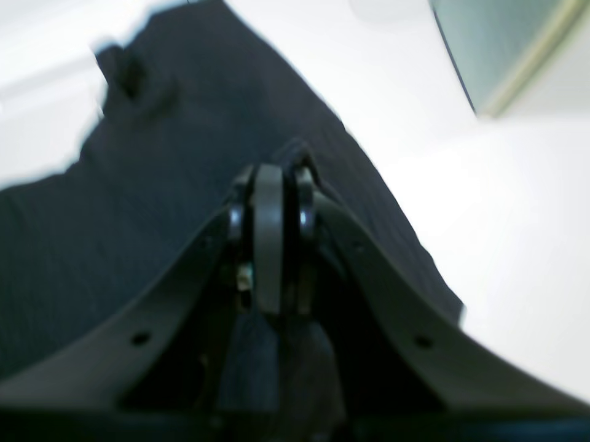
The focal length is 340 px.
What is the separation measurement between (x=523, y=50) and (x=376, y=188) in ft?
0.376

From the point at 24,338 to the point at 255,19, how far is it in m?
0.325

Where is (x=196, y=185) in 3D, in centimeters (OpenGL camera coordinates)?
(-7.5, 2.7, -25.5)

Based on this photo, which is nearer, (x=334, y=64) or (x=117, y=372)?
(x=117, y=372)

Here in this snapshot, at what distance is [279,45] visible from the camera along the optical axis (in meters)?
0.290

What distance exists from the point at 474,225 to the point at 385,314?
20.4 centimetres

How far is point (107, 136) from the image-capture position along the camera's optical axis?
27.6 cm

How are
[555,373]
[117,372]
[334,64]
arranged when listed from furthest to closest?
[334,64], [555,373], [117,372]

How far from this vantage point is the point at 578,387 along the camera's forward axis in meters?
0.205

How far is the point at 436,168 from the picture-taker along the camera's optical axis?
0.821 feet

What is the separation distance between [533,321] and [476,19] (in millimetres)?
202

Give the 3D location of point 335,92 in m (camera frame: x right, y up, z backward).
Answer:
(0.032, 0.105, -0.275)

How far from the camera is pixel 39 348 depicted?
0.243 m

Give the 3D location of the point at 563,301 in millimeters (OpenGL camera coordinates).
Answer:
(170, -51, -218)

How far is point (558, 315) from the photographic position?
216mm

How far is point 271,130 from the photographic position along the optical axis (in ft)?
0.841

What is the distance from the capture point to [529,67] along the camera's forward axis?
0.205 meters

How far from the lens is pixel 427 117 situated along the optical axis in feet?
0.855

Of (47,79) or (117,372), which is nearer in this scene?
(117,372)

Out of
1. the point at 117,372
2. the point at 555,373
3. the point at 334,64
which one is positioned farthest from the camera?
the point at 334,64

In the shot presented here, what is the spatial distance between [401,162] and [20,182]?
1.056ft
